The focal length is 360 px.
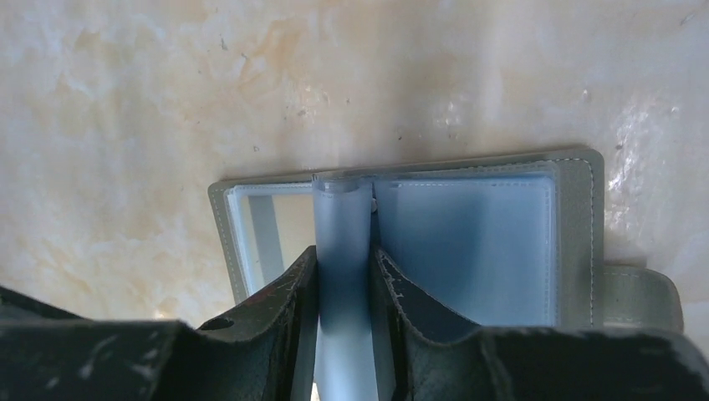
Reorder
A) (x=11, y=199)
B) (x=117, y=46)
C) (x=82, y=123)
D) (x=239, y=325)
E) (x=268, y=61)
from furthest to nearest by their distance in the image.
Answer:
(x=11, y=199)
(x=82, y=123)
(x=117, y=46)
(x=268, y=61)
(x=239, y=325)

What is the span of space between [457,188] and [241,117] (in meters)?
0.099

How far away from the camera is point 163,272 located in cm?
20.7

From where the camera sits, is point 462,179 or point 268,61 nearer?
point 462,179

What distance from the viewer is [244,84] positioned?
0.157 meters

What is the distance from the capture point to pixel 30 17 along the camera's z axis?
0.195 metres

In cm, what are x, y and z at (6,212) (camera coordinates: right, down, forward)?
(-24.6, 0.7, 25.2)

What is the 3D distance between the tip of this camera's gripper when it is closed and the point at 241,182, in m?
0.061

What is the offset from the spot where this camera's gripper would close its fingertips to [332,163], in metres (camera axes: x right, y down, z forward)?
(-0.005, -0.037, 0.002)

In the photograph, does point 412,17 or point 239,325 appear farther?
point 412,17

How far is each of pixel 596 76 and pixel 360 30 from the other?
0.080m

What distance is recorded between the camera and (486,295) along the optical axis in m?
0.134

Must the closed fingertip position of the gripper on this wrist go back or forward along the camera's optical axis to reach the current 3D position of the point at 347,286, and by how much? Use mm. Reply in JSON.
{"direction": "back", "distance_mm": 21}

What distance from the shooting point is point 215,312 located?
0.655 feet

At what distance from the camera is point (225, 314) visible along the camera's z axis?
80 millimetres

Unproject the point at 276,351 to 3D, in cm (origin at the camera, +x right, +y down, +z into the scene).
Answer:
(-1.4, 2.6, 6.2)

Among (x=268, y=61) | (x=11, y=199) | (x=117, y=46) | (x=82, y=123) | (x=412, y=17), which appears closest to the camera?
(x=412, y=17)

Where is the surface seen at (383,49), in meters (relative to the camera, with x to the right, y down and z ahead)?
(0.010, -0.056, 0.132)

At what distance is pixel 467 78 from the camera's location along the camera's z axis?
4.89 inches

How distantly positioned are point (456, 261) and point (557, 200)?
4.0 centimetres

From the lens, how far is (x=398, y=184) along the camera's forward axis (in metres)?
0.134

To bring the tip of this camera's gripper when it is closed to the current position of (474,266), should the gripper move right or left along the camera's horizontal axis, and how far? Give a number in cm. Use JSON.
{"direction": "right", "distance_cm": 4.8}

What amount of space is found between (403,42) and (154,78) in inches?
4.86

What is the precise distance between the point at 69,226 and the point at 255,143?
0.524 feet

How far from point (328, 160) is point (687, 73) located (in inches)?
4.67

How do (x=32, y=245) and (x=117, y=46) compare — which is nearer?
(x=117, y=46)

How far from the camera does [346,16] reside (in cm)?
13.4
